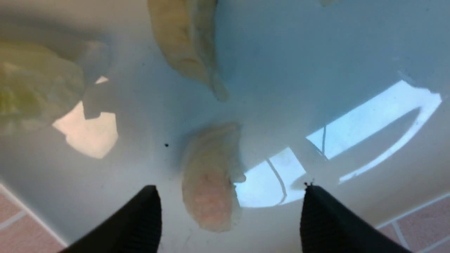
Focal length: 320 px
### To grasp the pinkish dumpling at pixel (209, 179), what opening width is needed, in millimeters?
29 mm

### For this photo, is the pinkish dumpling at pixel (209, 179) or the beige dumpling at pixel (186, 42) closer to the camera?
the beige dumpling

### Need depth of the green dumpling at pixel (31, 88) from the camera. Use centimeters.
9.9 cm

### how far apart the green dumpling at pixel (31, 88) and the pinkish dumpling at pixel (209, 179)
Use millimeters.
75 mm

